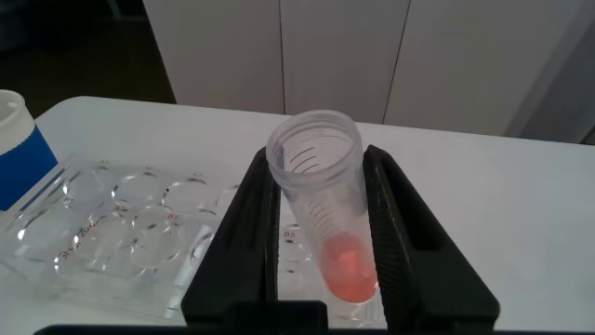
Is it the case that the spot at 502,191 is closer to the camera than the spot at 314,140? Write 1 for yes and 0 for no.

0

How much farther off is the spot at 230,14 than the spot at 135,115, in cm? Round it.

Roughly 56 cm farther from the camera.

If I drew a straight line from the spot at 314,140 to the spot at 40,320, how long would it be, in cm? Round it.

Roughly 23 cm in a straight line.

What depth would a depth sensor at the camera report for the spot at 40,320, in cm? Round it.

Approximately 21 cm.

